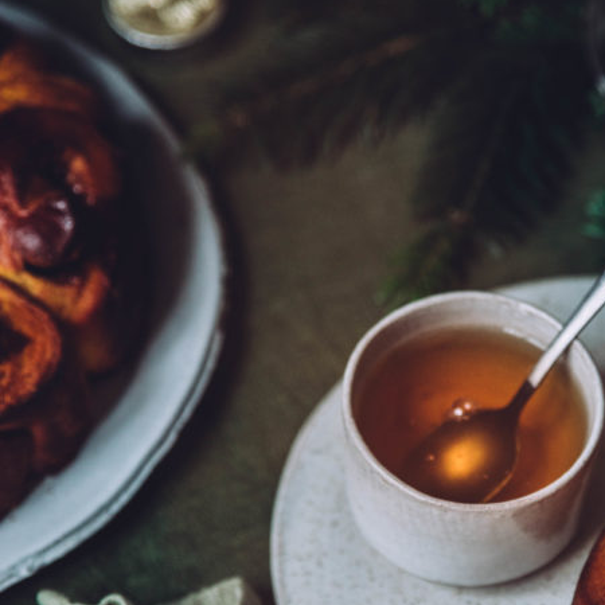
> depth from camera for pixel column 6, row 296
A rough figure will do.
about 569 mm
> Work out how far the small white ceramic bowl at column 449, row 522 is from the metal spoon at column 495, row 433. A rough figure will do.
about 48 mm
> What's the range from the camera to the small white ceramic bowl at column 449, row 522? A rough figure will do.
about 521 mm
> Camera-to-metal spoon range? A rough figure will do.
about 558 mm
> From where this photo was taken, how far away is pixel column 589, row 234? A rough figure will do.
about 659 mm
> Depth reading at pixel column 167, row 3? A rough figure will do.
about 693 mm
